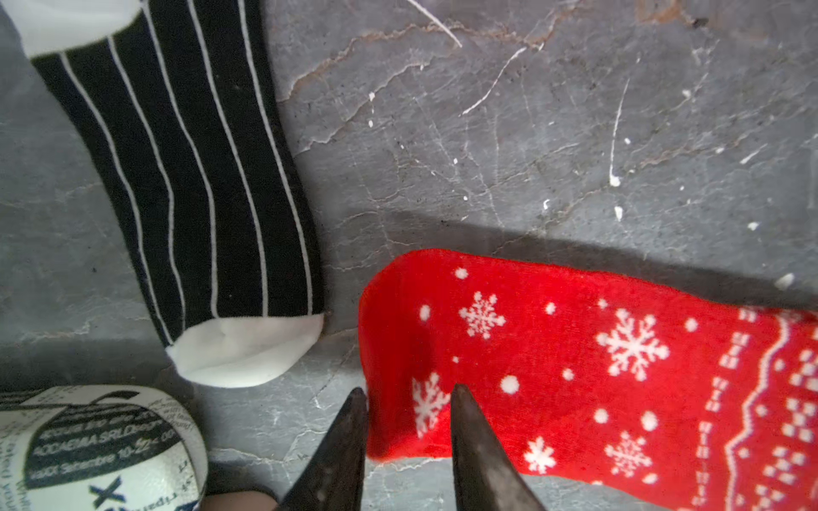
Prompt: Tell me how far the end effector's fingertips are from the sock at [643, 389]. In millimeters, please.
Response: 93 millimeters.

